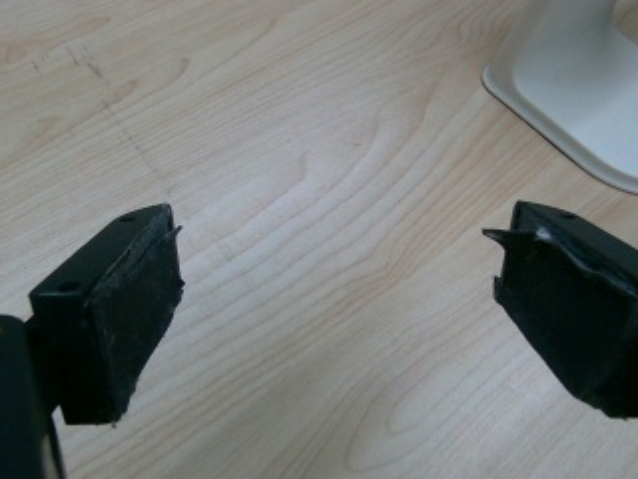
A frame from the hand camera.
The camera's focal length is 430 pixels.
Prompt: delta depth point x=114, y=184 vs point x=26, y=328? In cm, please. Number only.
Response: 14.3

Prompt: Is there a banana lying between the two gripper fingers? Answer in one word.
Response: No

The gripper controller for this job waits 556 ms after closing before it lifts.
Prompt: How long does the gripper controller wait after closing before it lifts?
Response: 556 ms

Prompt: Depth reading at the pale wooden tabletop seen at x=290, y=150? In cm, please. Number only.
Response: 23.2

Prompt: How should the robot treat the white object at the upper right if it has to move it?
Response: Grip it firmly but gently and keep it upright so it doesn't tip or get scratched.

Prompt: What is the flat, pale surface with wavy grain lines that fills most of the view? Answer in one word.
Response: Tabletop

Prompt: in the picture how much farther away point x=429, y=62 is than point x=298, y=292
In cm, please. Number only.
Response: 7.6

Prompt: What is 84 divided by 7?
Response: It is 12

